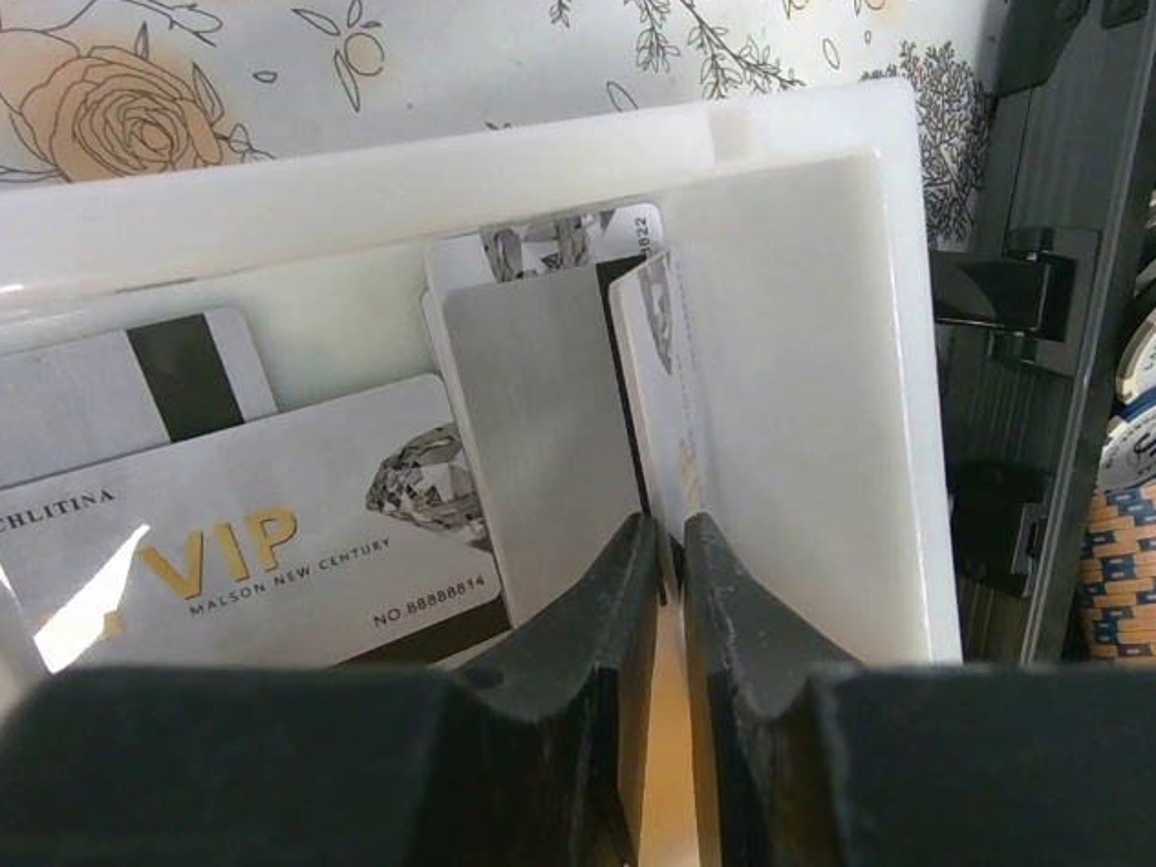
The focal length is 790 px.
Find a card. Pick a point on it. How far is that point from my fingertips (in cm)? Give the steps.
Where the fingertips would meet: pixel (670, 534), depth ≈ 14.9 cm
Card: pixel (19, 417), depth ≈ 13.2 cm
Ahead = object depth − fingertip depth = 13.2 − 14.9 = -1.7 cm
Right of the fingertips ≈ -11.0 cm
Down from the fingertips ≈ -2.1 cm
Total distance = √(ahead² + right² + down²) = √((-1.7)² + (-11.0)² + (-2.1)²) = 11.3 cm
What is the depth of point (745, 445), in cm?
16.9
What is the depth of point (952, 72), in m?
0.228
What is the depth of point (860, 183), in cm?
12.5
